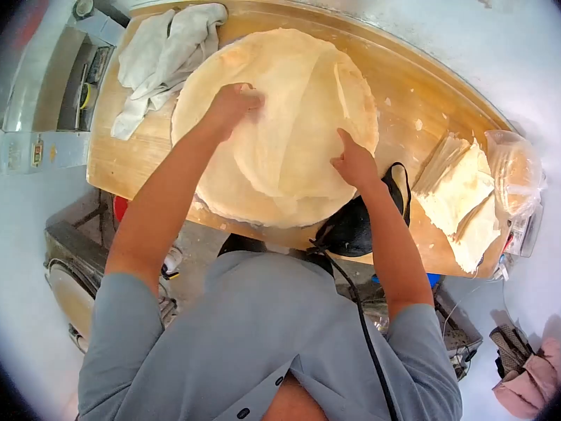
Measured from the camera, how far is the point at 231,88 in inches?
12.65

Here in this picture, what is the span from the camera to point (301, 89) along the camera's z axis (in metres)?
0.465

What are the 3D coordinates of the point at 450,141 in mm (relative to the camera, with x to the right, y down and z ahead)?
(557, -220, 518)

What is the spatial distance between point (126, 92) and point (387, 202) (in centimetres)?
84.3

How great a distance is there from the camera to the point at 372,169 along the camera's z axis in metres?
0.394

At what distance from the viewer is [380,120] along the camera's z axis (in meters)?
0.551

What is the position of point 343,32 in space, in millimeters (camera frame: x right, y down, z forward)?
(186, -538, 469)

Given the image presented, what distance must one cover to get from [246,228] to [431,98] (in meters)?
0.750

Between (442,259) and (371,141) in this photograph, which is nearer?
(371,141)

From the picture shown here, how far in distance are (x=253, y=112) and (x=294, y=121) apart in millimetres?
154

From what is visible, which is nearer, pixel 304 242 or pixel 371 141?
pixel 371 141

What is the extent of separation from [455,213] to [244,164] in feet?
2.023

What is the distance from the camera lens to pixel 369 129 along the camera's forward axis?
0.471 meters

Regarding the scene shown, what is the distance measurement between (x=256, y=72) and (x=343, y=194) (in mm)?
368

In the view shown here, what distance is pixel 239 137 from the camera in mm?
377

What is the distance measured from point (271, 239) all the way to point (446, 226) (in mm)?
557

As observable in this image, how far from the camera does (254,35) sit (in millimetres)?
398

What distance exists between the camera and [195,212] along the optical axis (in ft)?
2.062

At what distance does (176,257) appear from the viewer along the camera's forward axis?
4.315 ft

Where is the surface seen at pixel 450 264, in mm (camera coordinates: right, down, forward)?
(698, 235, 671)
